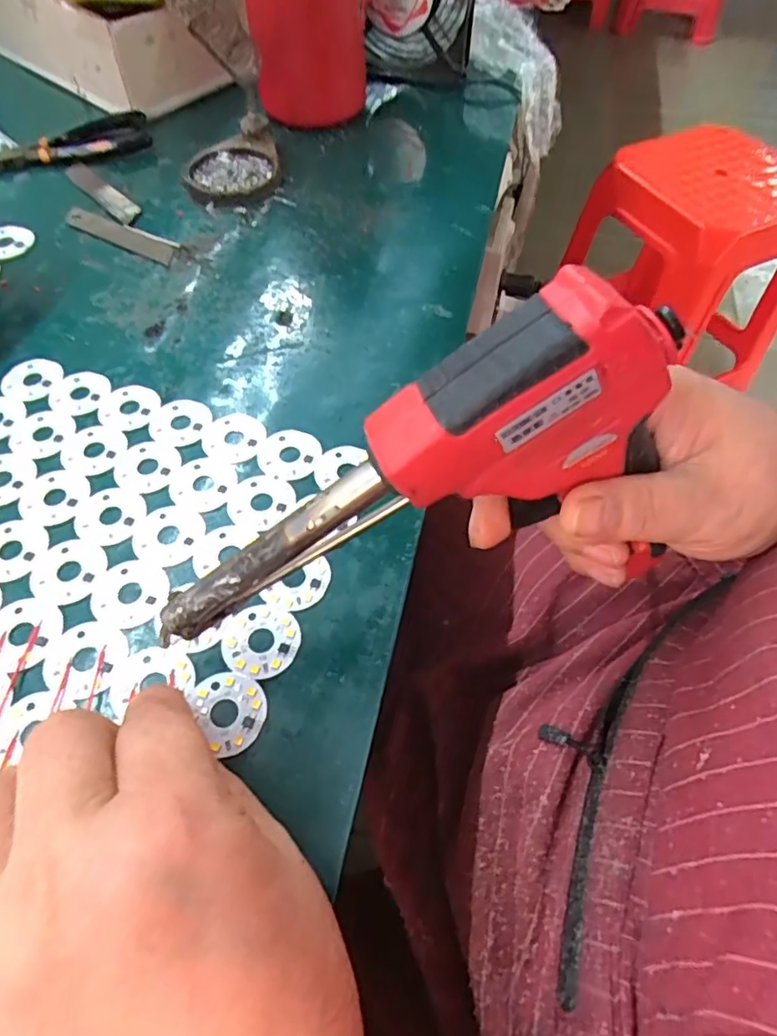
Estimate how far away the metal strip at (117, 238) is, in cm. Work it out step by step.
Edge pixels: (67, 216), (178, 257)
Physical size ≈ 8.0 cm
Size in the image = √((178 - 67)² + (257 - 216)²) = 118 px
Focal length ≈ 590 px
Distance = focal length × physical size / size in the image = 590 × 8.0 / 118 = 40.0 cm
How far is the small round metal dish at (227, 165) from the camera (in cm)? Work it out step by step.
Edge pixels: (183, 175), (282, 175)
Physical size ≈ 7.2 cm
Size in the image = 282 - 183 = 99 px
Distance = focal length × physical size / size in the image = 590 × 7.2 / 99 = 42.9 cm
